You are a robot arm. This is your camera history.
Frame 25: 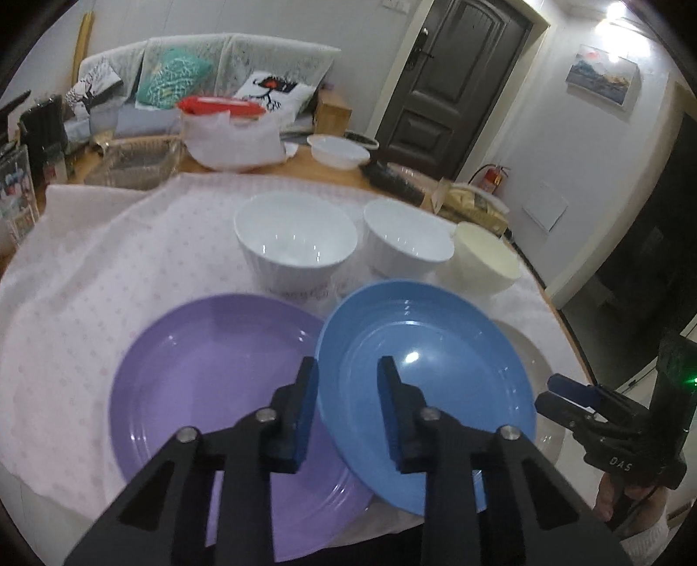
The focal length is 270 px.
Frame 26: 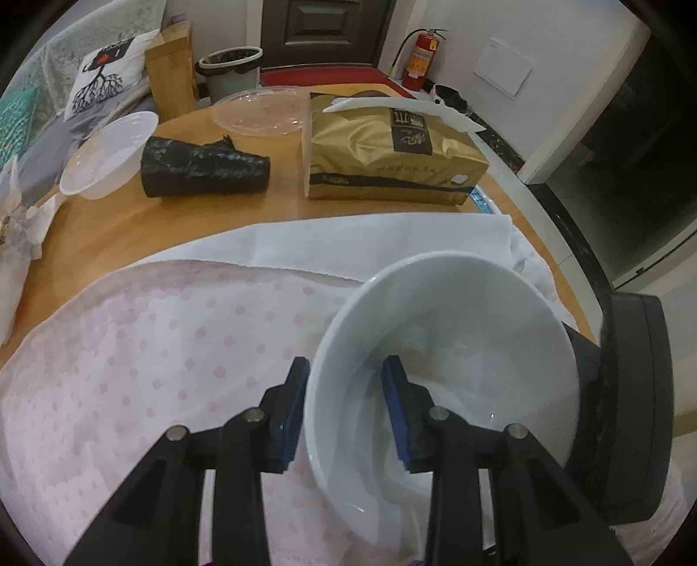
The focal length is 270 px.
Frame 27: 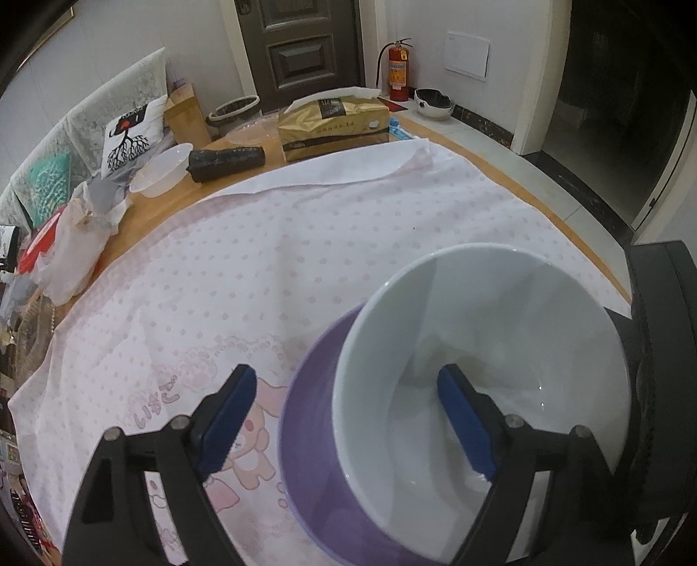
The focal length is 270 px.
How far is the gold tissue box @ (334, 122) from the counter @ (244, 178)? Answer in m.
0.153 m

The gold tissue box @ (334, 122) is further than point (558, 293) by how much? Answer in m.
0.226 m

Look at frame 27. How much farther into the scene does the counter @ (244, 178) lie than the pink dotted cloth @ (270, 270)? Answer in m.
0.106 m

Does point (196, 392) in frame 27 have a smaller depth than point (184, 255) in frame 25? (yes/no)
Yes

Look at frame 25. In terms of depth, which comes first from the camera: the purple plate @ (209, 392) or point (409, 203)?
The purple plate @ (209, 392)

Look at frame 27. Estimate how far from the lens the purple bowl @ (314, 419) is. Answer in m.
0.155 m

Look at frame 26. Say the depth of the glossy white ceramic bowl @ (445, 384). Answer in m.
0.143 m

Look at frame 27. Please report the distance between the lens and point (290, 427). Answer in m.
0.142 m

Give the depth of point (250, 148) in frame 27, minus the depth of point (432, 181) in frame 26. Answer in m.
0.131 m

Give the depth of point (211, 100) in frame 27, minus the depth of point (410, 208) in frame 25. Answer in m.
0.822 m

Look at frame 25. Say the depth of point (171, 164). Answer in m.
0.336 m

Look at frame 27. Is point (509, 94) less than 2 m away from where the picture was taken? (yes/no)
Yes

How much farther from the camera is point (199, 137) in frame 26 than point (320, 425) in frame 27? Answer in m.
0.091 m

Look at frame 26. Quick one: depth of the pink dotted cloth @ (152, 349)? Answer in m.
0.148 m

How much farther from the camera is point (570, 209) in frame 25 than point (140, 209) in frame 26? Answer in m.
1.041 m

